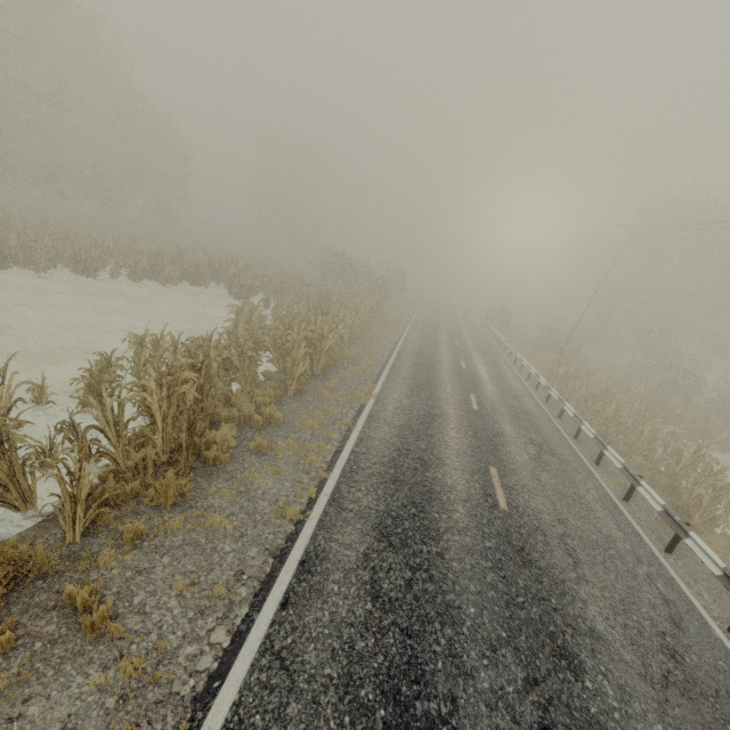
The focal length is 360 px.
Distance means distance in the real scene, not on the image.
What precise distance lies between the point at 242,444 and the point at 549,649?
632 cm

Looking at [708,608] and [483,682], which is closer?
[483,682]

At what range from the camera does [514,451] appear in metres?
10.9

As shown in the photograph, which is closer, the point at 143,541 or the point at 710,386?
the point at 143,541

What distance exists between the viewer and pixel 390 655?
14.3ft

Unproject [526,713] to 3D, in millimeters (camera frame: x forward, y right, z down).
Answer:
(4125, 1824, 3938)

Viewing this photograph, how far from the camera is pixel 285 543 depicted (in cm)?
569

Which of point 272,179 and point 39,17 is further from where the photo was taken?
point 272,179

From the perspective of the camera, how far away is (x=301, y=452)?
8094mm

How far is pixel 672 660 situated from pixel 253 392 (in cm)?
992

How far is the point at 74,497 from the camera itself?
4.62 metres

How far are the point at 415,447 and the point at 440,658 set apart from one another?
519cm

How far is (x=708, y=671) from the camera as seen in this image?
5.45 metres

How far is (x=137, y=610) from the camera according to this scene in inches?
168

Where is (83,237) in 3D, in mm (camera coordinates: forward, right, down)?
(23984, -18475, -8357)

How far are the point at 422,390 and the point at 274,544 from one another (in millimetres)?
9134

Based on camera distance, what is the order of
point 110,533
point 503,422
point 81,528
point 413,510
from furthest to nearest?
point 503,422 → point 413,510 → point 110,533 → point 81,528

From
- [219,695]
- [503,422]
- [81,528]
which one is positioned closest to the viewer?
[219,695]
